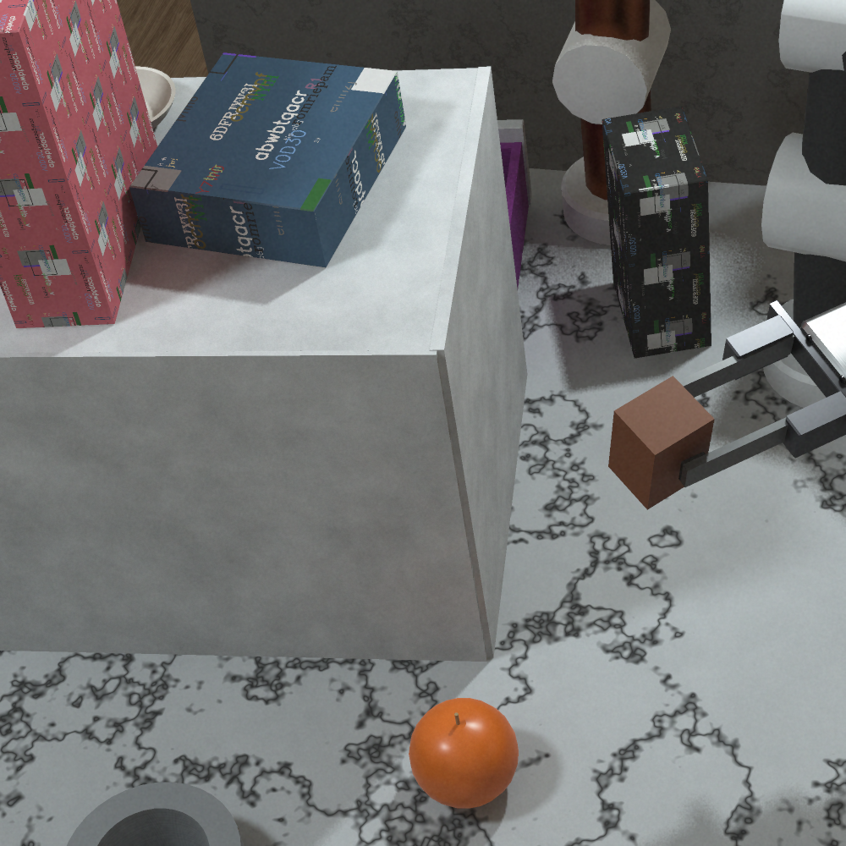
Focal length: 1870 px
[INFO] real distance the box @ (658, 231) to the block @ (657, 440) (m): 0.40
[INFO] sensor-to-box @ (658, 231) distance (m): 1.41
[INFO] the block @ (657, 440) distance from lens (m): 1.04
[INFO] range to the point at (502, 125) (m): 1.58
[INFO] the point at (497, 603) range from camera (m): 1.33
